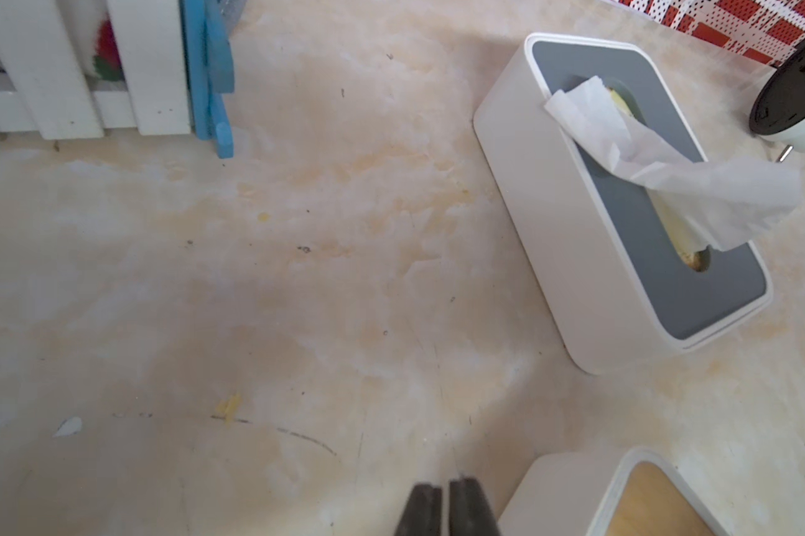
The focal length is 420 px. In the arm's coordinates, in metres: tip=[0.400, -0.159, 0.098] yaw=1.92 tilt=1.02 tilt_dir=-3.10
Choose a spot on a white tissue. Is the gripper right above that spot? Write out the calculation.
White tissue: pixel (728, 199)
Spot straight below the gripper: (344, 505)
Offset right in the image ≈ 0.133 m
Offset up in the image ≈ 0.112 m
Image right, in the arm's axes = (cos(yaw), sin(yaw)) = (cos(1.92), sin(1.92)) = (-0.342, 0.940)
Image up, in the arm's axes = (-sin(yaw), cos(yaw)) = (-0.940, -0.342)
Move = offset right × image right + offset up × image up = 0.133 × (-0.342, 0.940) + 0.112 × (-0.940, -0.342) = (-0.151, 0.087) m
Target = tip + move = (0.400, -0.159) + (-0.151, 0.087) = (0.249, -0.072) m
Distance to move = √((-0.151)² + 0.087²) = 0.174 m
Lined up (within 0.02 m)? 0.174 ≥ 0.02, so no
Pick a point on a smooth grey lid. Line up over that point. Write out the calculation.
Smooth grey lid: pixel (694, 298)
Spot straight below the gripper: (344, 505)
Offset right in the image ≈ 0.156 m
Offset up in the image ≈ 0.088 m
Image right, in the arm's axes = (cos(yaw), sin(yaw)) = (cos(1.92), sin(1.92)) = (-0.342, 0.940)
Image up, in the arm's axes = (-sin(yaw), cos(yaw)) = (-0.940, -0.342)
Move = offset right × image right + offset up × image up = 0.156 × (-0.342, 0.940) + 0.088 × (-0.940, -0.342) = (-0.136, 0.117) m
Target = tip + move = (0.400, -0.159) + (-0.136, 0.117) = (0.264, -0.042) m
Distance to move = √((-0.136)² + 0.117²) = 0.179 m
Already lined up (within 0.02 m)? 0.179 ≥ 0.02, so no
